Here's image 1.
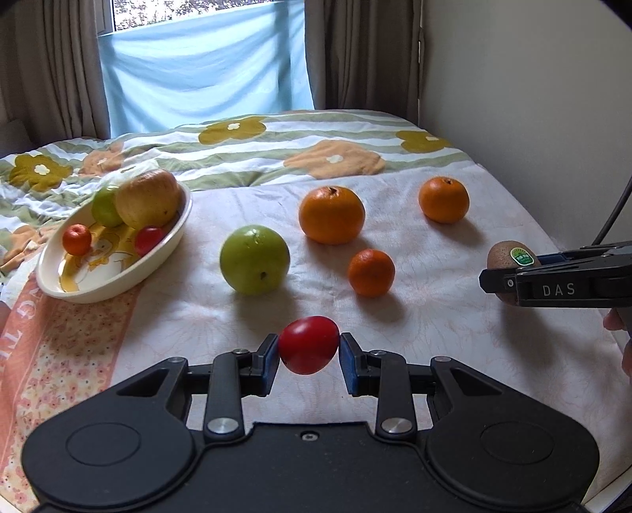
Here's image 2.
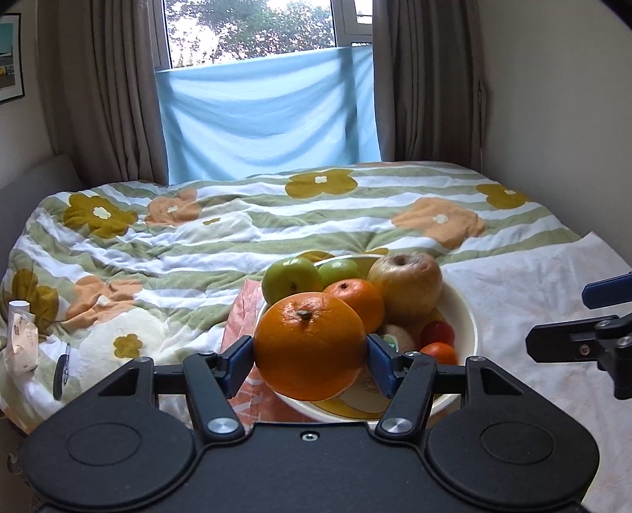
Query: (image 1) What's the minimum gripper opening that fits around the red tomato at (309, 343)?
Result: The true width of the red tomato at (309, 343) is 3.1 centimetres.
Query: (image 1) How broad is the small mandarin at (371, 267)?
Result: To fit around the small mandarin at (371, 267), the fingers should spread 3.6 centimetres.
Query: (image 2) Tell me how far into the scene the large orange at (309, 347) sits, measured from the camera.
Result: The range from the camera to the large orange at (309, 347) is 12.1 centimetres.
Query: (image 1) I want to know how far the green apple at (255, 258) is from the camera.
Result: The green apple at (255, 258) has a depth from the camera of 20.6 centimetres.
